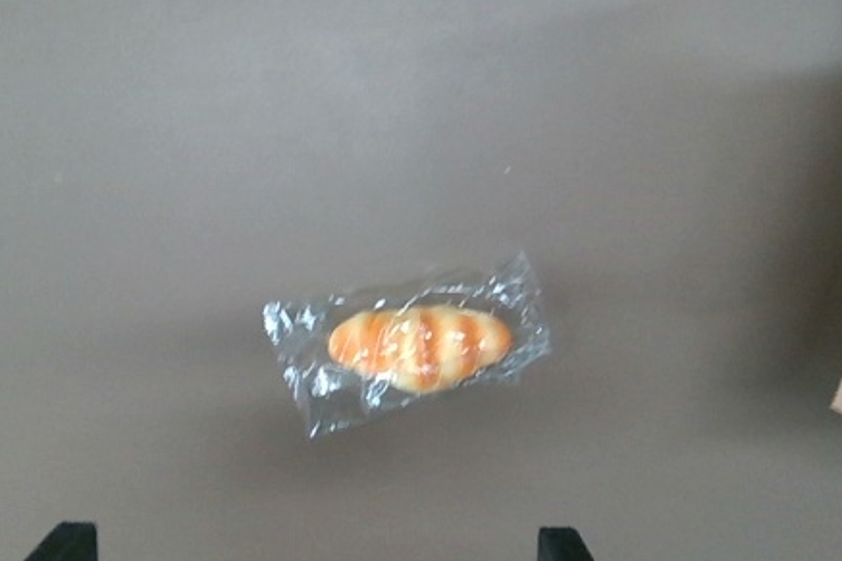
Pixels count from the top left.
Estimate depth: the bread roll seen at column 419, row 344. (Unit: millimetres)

532 millimetres, roughly.

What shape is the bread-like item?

It is a long oval that tapers towards both ends.

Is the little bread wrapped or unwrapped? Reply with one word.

Wrapped

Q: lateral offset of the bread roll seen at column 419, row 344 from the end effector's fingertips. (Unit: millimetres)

Should be 51 millimetres to the right.

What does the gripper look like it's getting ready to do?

It seems to be getting ready to pick up the small bread-like item.

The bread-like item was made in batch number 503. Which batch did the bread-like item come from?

Batch number 503

